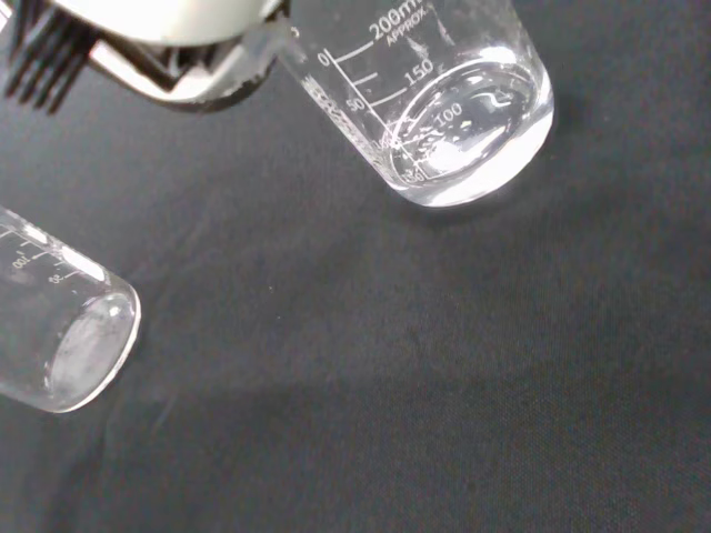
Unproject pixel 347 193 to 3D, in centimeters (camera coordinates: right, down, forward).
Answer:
(-0.4, -2.9, 26.2)

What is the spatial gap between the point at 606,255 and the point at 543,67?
0.07 m

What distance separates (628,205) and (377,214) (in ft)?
0.29

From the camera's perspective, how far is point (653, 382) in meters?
0.16

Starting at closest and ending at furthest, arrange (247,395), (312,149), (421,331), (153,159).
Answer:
(421,331), (247,395), (312,149), (153,159)

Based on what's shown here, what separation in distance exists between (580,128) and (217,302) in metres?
0.15

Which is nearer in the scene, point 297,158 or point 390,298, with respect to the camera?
point 390,298

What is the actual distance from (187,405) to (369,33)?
15.0 centimetres

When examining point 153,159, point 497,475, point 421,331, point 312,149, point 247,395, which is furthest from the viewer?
point 153,159

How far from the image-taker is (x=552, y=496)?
6.31 inches

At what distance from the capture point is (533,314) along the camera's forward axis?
18.8 centimetres

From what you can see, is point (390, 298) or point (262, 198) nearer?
point (390, 298)

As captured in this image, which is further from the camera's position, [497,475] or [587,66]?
[587,66]

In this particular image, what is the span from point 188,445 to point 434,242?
0.11m

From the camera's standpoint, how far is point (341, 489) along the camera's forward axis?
0.19m

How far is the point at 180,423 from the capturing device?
0.809 ft

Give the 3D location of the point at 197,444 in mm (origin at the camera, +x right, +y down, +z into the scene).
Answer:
(-56, 62, 236)

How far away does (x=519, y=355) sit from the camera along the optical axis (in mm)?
184

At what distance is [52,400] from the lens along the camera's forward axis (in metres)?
0.28

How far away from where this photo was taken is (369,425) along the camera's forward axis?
0.655 ft

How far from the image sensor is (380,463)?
191 millimetres

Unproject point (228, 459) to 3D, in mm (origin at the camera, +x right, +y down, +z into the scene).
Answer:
(-43, 63, 225)

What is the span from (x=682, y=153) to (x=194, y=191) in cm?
22.0
